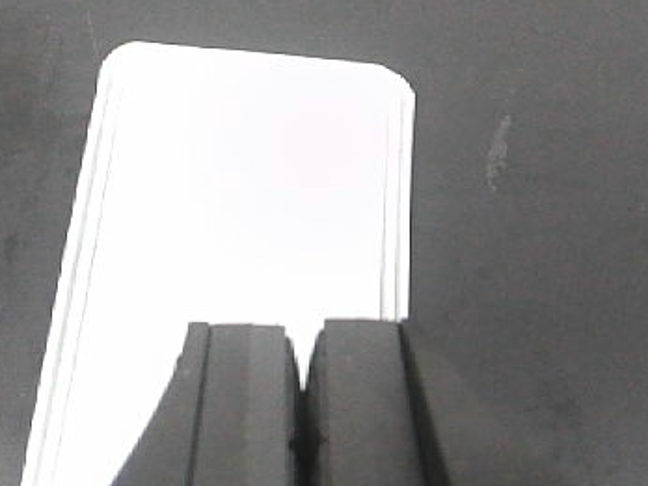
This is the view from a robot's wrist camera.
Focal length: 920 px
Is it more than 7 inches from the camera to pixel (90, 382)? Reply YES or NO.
YES
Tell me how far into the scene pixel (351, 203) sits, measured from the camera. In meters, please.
Around 0.412 meters
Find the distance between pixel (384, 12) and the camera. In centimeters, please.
Around 45.3 centimeters
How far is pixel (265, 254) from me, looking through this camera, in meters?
Around 0.402 meters
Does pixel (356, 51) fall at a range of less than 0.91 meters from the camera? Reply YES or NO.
YES
